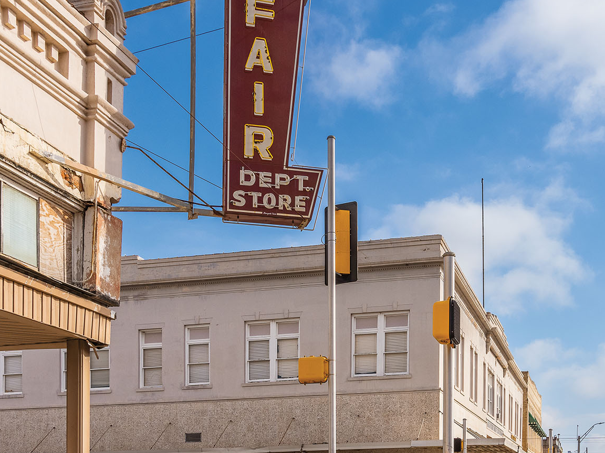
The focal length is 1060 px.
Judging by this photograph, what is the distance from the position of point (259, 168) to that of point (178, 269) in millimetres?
19299

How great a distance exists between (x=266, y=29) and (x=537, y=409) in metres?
62.7

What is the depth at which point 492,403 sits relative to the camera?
1785 inches

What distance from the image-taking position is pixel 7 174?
1329 centimetres

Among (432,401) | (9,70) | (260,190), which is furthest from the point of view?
(432,401)

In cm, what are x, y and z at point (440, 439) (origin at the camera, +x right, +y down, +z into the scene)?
(403, 626, 3073)

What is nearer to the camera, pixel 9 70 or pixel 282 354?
pixel 9 70

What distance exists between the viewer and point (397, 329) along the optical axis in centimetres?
3245

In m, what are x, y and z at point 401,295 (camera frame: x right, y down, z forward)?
(3.04, 2.14, 32.44)

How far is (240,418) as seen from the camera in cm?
3351

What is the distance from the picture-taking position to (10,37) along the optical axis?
13678mm

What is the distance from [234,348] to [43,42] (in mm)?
20679

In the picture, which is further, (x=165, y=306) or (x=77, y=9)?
(x=165, y=306)

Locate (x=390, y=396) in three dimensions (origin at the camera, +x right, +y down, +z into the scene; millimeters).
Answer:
(2661, 5140, 31878)

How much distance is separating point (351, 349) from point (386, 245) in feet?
11.3

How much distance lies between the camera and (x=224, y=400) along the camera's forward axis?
3394cm

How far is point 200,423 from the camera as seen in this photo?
33984mm

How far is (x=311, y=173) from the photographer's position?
16.4 meters

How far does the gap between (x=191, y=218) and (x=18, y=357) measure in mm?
22868

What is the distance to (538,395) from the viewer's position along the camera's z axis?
75.3 metres

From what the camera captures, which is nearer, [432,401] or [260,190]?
[260,190]

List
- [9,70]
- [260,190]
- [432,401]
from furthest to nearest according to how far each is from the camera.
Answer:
[432,401] > [260,190] > [9,70]

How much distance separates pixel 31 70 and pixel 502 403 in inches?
1546
